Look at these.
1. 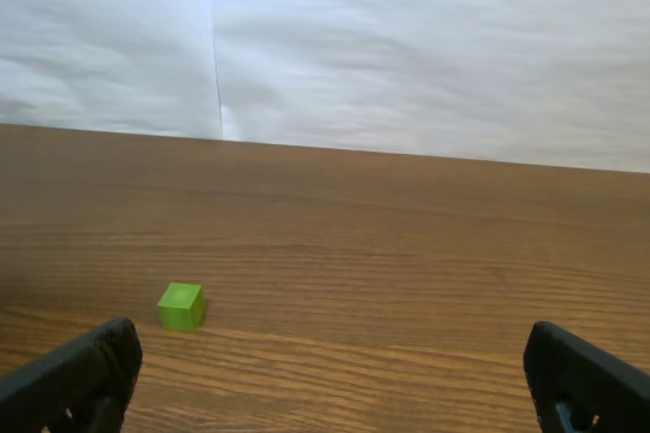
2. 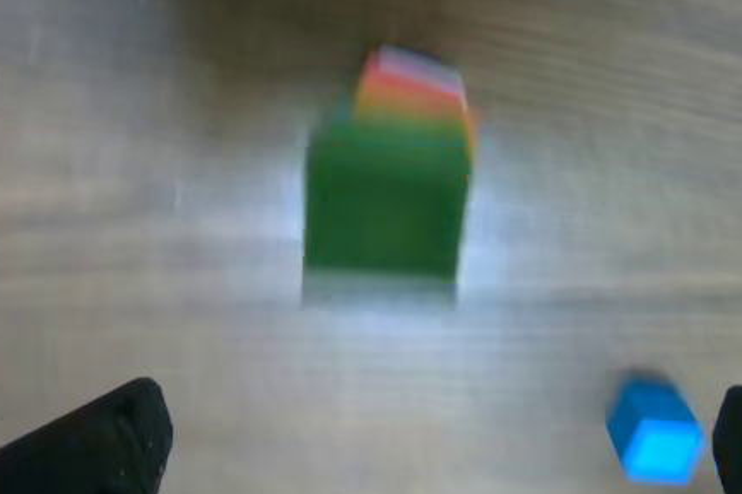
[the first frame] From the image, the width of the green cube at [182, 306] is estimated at 3.5 centimetres.
